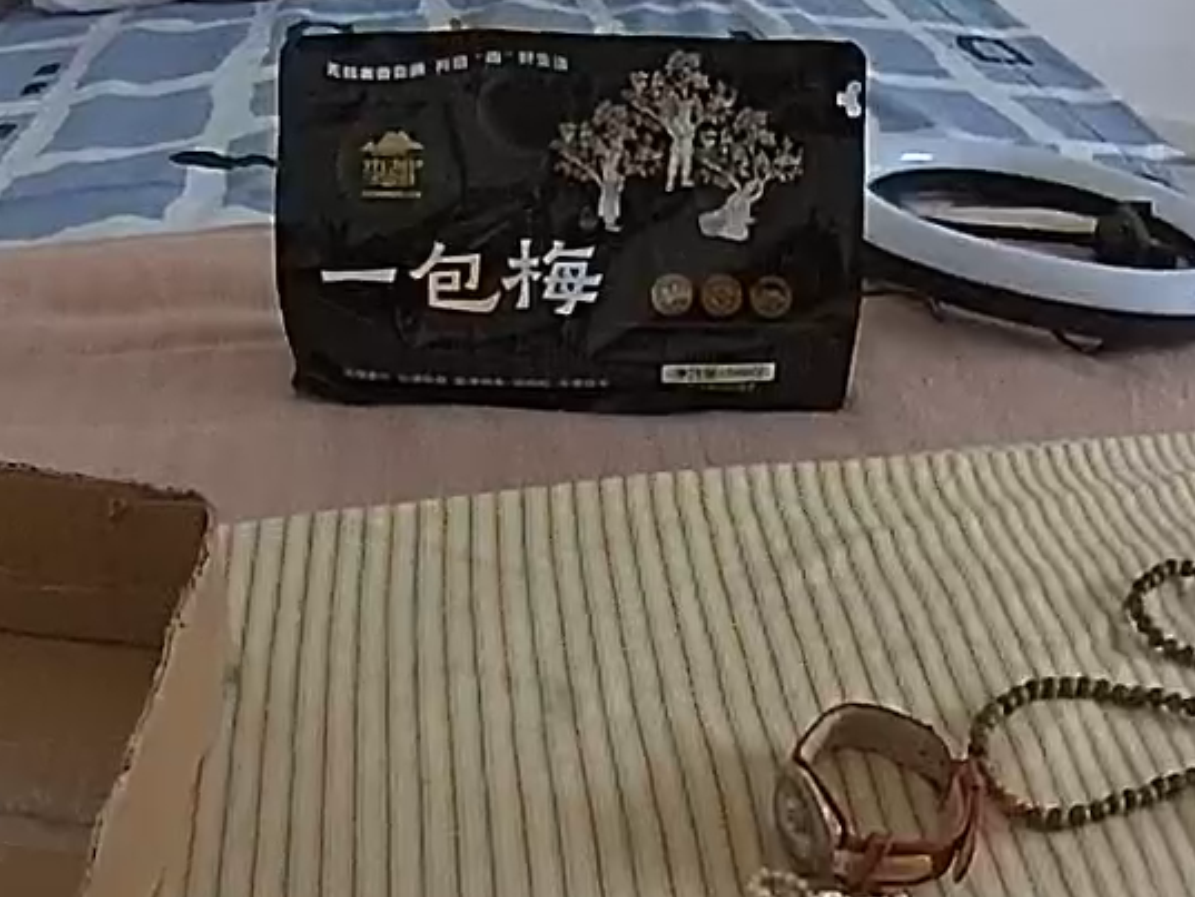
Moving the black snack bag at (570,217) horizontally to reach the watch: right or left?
right

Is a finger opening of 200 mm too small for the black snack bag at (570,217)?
No.

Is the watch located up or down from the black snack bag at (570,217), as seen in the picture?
down

